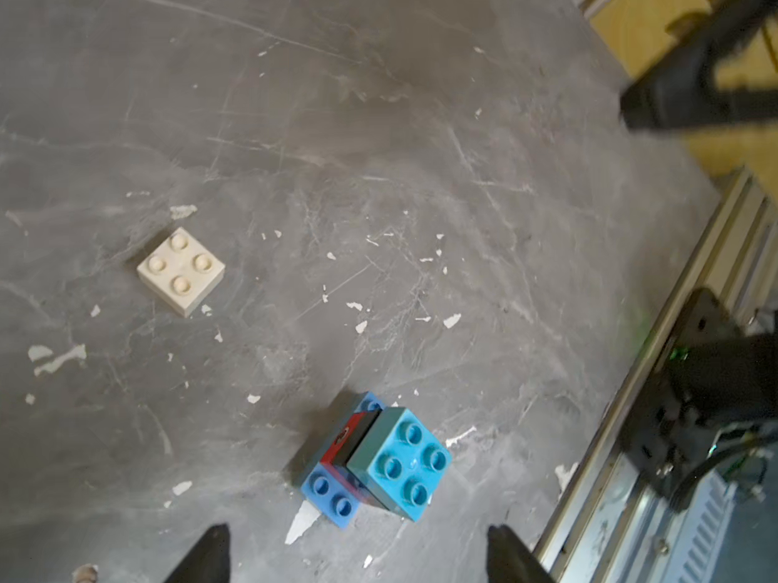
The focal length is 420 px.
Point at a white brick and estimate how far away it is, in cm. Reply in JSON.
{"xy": [179, 269], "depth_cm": 22.1}
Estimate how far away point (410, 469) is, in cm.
17.4
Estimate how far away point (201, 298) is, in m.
0.235
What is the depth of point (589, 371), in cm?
33.4
